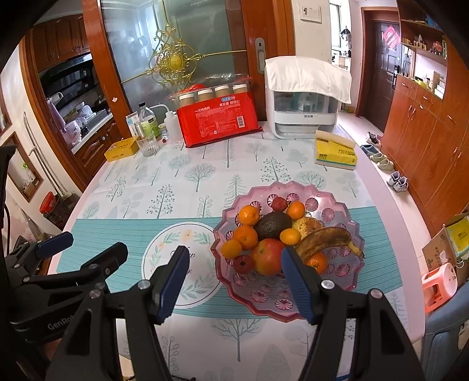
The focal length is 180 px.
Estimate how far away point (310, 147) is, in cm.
56.7
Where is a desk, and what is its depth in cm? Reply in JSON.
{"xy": [205, 176], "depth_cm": 52.6}
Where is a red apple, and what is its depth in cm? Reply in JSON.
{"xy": [268, 255], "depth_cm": 28.6}
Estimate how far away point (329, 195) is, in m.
0.336
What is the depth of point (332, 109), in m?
0.499
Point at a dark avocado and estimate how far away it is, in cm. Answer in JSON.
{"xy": [273, 224], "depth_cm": 32.6}
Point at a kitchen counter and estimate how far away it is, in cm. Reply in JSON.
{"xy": [93, 132], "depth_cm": 120.9}
